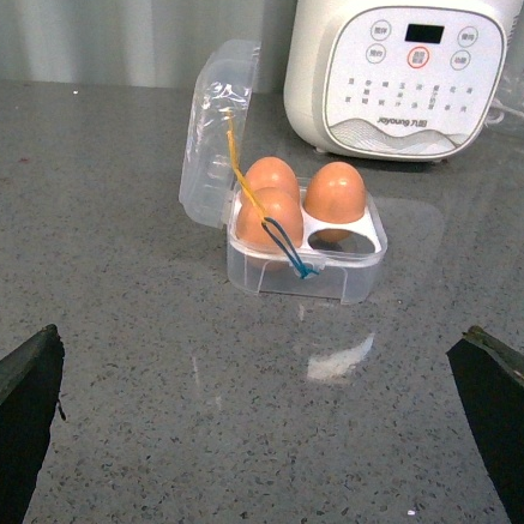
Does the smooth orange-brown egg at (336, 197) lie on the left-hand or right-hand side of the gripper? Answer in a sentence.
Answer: Relative to the end effector, the smooth orange-brown egg at (336, 197) falls on the right.
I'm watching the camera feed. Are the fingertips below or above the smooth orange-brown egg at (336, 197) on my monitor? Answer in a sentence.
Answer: The fingertips appear below the smooth orange-brown egg at (336, 197) in the frame.
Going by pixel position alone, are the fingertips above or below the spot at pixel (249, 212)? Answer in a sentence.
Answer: The fingertips appear below the spot at pixel (249, 212) in the photo.
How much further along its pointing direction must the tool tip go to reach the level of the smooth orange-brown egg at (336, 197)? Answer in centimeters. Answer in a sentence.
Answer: The forward distance from the fingertips along the gripper's axis to the smooth orange-brown egg at (336, 197) is 21.8 centimetres.
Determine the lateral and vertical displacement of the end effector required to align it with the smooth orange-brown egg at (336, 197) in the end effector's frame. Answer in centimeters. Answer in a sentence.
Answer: Aligning the claw with the smooth orange-brown egg at (336, 197) in the gripper's own frame takes 7.4 centimetres right and 6.5 centimetres down.
